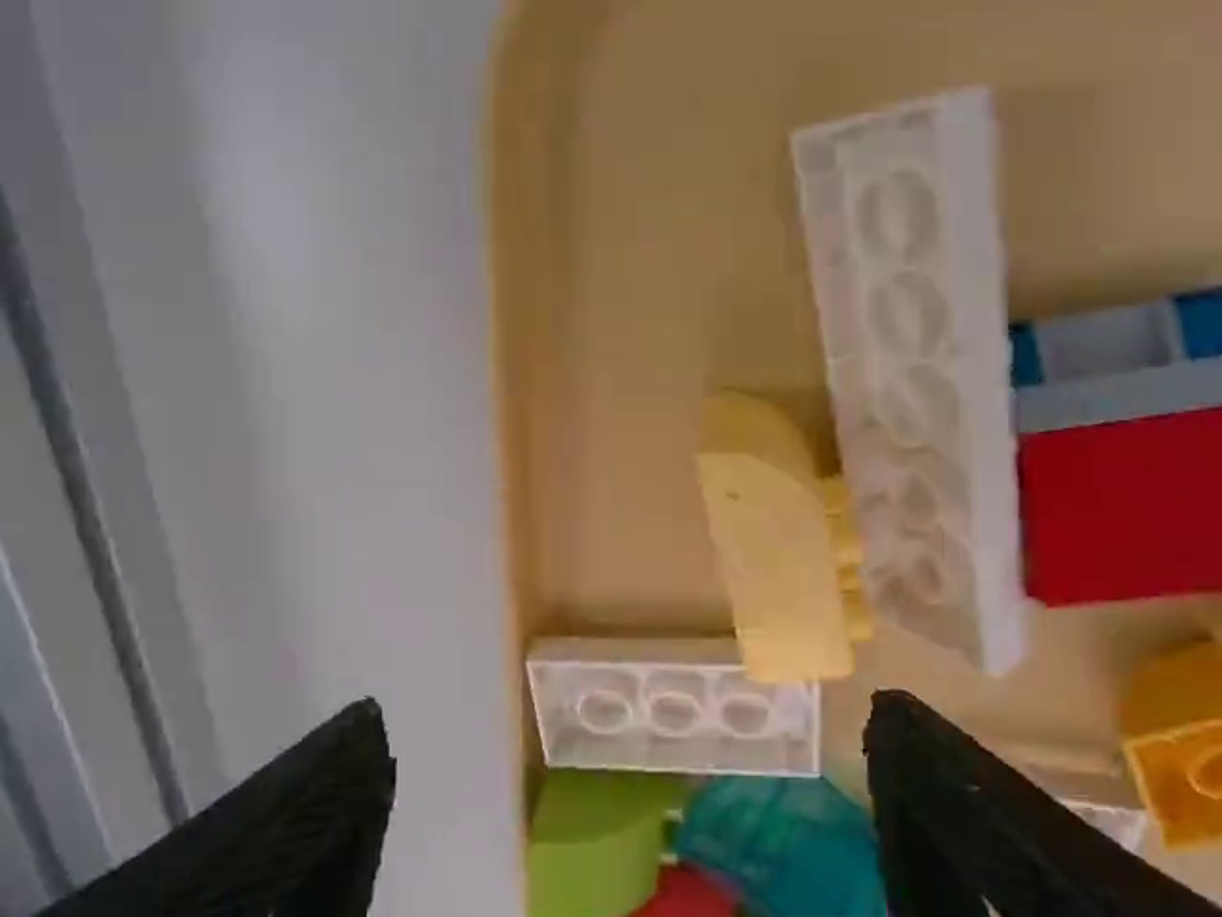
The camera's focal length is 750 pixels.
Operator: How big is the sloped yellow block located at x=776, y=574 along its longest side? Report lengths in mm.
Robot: Around 56 mm.
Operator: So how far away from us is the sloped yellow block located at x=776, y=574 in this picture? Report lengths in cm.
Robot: Around 13.3 cm.
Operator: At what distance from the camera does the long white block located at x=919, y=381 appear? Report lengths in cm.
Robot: Around 12.8 cm.
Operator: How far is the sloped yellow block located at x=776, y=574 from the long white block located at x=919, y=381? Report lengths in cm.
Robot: Around 4.2 cm.
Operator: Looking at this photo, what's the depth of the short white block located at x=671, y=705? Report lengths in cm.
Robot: Around 17.0 cm.
